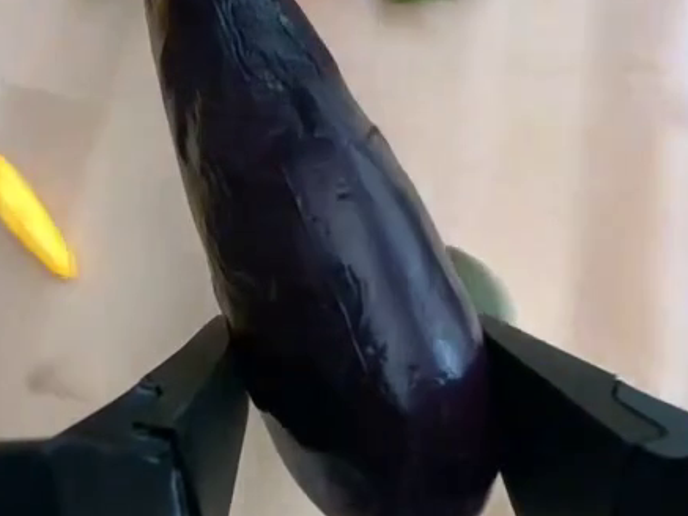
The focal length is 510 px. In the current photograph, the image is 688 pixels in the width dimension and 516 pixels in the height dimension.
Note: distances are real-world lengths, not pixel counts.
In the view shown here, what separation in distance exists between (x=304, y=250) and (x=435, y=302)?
0.078 feet

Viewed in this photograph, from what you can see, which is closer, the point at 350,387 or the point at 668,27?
the point at 350,387

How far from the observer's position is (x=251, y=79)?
0.095 metres

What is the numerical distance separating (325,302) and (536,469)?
0.042 metres

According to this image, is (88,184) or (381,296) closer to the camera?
(381,296)

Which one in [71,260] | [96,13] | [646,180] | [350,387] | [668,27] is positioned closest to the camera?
[350,387]

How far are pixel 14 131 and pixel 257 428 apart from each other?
6.71 inches

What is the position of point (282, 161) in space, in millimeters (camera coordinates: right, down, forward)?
(-11, -17, 90)

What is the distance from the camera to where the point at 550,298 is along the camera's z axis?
0.257 metres

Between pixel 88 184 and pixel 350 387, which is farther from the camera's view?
pixel 88 184

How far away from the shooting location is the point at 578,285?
26.2 centimetres

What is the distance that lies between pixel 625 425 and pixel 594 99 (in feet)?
0.873

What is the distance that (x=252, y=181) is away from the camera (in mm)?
90

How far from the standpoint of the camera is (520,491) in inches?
3.43

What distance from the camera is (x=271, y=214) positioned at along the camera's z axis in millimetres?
89

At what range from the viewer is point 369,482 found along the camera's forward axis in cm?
8.6

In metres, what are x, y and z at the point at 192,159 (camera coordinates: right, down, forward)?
(-0.029, -0.019, 0.096)

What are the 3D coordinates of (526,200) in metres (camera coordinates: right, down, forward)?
(0.091, -0.029, 0.265)

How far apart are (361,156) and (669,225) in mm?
252

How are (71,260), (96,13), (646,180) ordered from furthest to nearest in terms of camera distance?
(646,180) > (96,13) > (71,260)

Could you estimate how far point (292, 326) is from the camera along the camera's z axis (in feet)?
0.283

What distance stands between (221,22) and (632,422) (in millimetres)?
96

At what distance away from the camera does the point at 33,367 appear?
0.200 meters
